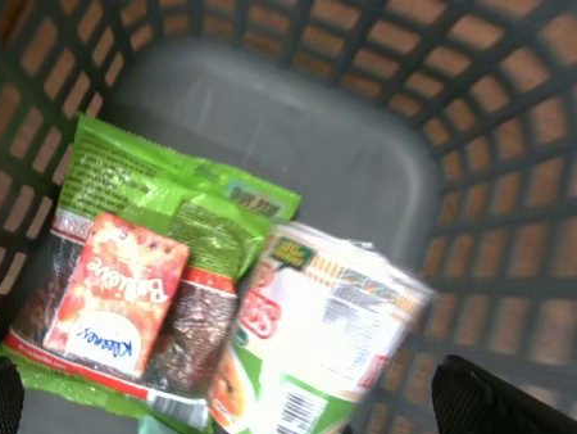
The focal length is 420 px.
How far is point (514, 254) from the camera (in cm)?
19.8
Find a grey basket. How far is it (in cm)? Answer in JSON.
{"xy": [466, 91], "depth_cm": 23.5}
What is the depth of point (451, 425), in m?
0.09
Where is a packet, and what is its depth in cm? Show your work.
Pixel: (190, 198)
Edges: (103, 406), (189, 158)
Span in the image = √((189 - 103)² + (406 - 158)²) = 262 px
Actual span ≈ 15.8 cm
Depth = focal length · actual span / span in the image = 420 · 15.8 / 262 = 25.3 cm
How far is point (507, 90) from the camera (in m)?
0.22
